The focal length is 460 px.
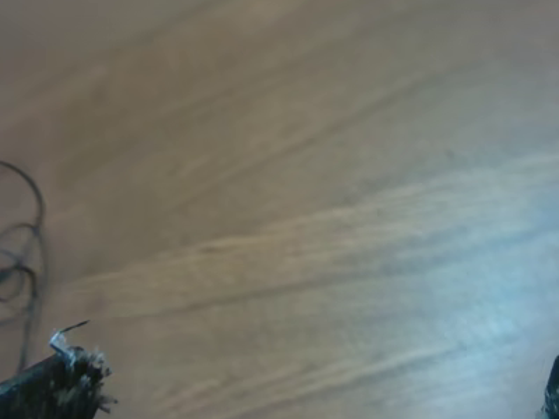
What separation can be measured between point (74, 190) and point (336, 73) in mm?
465

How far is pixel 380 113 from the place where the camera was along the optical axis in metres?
0.51

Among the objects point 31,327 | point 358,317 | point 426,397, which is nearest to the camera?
point 426,397

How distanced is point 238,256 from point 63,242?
0.34 m

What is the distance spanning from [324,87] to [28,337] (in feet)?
1.90

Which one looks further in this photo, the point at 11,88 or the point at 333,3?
the point at 11,88

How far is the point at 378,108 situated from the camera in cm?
50.9

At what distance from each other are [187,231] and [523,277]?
0.41 m

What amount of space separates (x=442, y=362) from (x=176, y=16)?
24.86 inches

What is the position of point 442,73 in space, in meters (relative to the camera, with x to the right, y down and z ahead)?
(0.178, -0.149, 0.478)

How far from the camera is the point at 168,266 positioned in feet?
2.02

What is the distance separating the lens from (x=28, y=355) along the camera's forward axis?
0.72 m

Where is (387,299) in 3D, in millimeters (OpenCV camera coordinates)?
(111, 91, 452)

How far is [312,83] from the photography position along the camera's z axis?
1.857ft

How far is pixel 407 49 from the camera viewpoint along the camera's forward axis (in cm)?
50.8

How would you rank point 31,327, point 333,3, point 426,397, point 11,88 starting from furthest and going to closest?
1. point 11,88
2. point 31,327
3. point 333,3
4. point 426,397

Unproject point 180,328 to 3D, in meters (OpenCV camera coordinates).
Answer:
(-0.121, 0.149, 0.580)

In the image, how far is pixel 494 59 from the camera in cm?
45.2

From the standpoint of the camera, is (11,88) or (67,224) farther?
(11,88)

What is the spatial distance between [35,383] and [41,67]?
0.89 m

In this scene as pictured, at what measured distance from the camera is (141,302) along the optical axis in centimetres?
62.5

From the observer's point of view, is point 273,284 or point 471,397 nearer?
point 471,397

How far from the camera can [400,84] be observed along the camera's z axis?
502 millimetres
